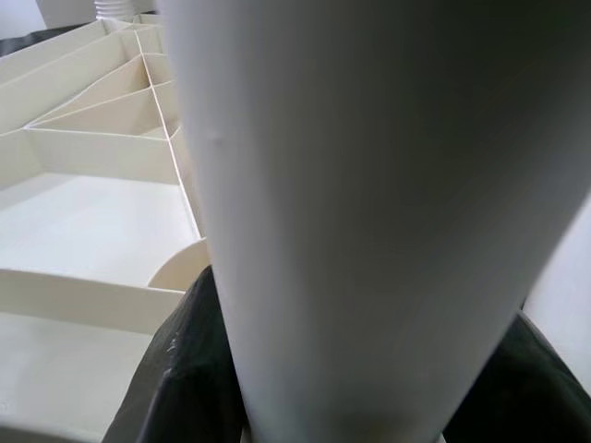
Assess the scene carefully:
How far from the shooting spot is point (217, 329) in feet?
0.20

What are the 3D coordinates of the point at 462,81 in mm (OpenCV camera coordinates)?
(17, -14, 38)

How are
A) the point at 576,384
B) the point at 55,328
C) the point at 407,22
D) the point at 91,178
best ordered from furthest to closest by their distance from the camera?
1. the point at 91,178
2. the point at 55,328
3. the point at 576,384
4. the point at 407,22

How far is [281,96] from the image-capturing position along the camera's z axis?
4.2cm

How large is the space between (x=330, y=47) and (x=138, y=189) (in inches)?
10.54

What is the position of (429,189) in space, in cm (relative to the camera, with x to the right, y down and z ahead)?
(1.6, -0.3, 4.4)

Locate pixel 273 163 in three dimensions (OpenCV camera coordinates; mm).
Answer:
(-3, -7, 46)

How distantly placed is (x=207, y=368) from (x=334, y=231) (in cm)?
3.0

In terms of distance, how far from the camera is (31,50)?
388 millimetres

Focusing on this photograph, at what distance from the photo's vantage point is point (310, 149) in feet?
0.14

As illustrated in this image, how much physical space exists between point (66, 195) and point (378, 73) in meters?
0.29

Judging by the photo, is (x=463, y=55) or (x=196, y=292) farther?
(x=196, y=292)

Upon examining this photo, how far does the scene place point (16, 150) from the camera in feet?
0.91

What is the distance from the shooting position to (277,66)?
0.133 feet

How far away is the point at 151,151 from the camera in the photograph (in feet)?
0.90

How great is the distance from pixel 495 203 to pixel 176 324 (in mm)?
51

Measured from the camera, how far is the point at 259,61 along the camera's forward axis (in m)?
0.04

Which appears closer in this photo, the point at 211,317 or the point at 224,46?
the point at 224,46

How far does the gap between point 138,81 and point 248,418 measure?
1.264 ft

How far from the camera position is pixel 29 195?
26.8 cm

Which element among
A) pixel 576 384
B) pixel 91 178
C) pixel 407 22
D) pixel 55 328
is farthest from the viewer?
pixel 91 178

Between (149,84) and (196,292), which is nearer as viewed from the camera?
(196,292)
